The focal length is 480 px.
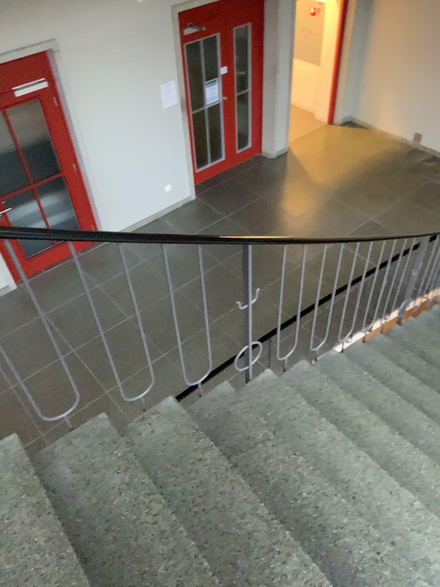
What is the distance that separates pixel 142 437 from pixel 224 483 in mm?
370

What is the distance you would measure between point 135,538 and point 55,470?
39cm

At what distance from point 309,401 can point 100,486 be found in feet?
4.11

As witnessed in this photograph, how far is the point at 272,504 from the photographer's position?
74.3 inches

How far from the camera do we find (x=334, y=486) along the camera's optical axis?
2031 millimetres

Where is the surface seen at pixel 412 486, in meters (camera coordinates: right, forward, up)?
(0.86, 2.15, -0.88)

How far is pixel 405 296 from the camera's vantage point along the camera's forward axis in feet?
11.4

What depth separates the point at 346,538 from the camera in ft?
5.93

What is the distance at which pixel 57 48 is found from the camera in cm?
469

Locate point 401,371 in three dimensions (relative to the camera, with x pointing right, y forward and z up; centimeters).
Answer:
(115, 306, -53)

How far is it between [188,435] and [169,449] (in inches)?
3.7

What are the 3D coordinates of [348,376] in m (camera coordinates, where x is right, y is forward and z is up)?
(0.77, 2.90, -0.53)

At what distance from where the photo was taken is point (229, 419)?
2.18 metres

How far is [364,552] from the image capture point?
1.77 meters

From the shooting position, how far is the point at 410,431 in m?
2.51

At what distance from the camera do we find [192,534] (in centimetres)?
168
